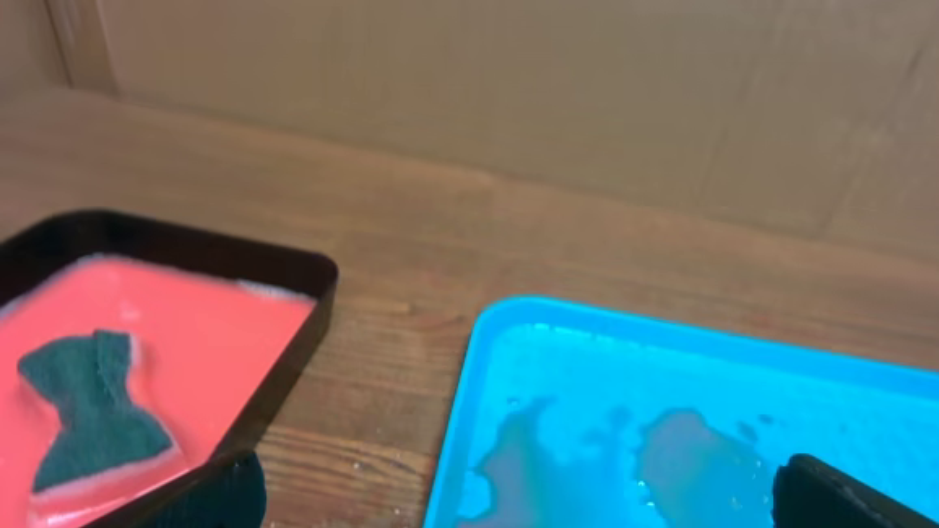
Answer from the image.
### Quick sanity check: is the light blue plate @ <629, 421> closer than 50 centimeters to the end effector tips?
yes

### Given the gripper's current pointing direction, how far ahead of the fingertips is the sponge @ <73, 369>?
13.9 centimeters

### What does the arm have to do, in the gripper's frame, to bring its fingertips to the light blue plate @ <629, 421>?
right 6.7 centimeters, then down 14.3 centimeters, then forward 18.7 centimeters

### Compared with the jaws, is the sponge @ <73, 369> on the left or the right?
left

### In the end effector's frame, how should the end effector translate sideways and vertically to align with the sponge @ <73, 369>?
left 21.6 centimeters, then down 7.3 centimeters

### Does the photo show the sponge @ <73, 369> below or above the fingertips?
above

